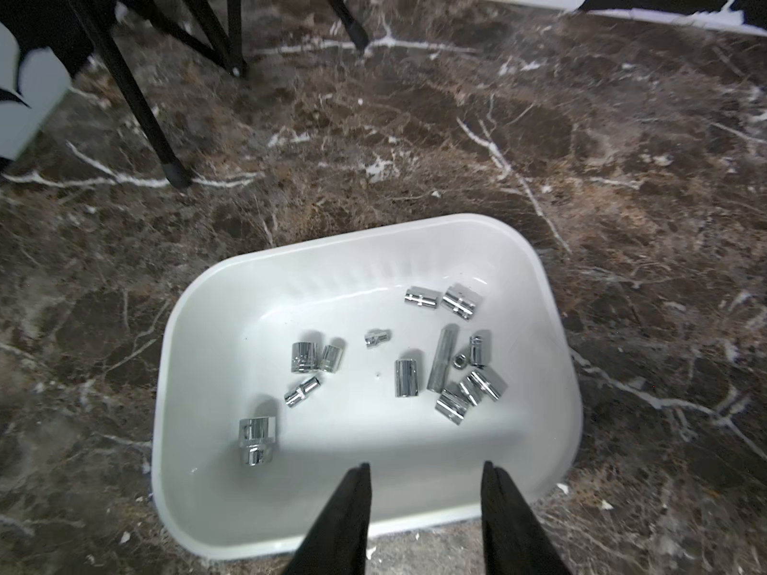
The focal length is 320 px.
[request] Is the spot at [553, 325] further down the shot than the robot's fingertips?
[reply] no
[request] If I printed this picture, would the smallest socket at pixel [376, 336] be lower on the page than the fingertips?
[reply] no
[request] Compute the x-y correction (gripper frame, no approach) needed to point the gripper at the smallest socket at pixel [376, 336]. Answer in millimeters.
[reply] left 38, down 55
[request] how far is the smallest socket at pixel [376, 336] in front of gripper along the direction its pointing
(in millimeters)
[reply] 153
